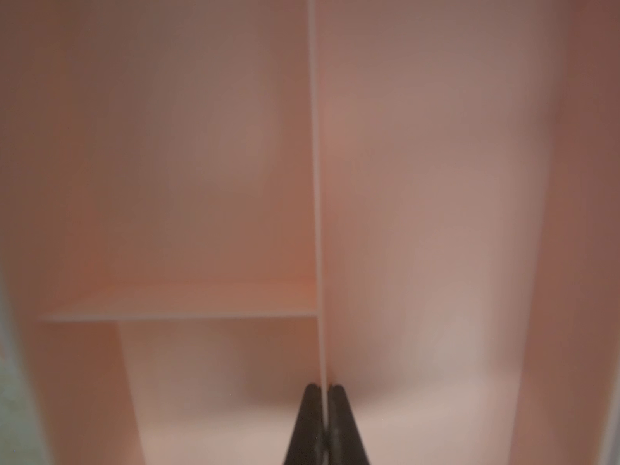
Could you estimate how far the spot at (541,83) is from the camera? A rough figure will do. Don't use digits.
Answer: eighty-two millimetres
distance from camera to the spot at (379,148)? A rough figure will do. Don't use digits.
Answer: eighty-seven millimetres
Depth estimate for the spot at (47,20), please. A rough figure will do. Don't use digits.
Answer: eighty-four millimetres
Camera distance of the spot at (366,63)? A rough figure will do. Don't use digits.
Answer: eighty-three millimetres
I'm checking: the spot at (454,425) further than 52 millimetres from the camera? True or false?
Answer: true
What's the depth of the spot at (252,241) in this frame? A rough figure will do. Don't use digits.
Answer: ninety-eight millimetres
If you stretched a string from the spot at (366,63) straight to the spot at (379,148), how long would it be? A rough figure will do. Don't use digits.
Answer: twenty-four millimetres
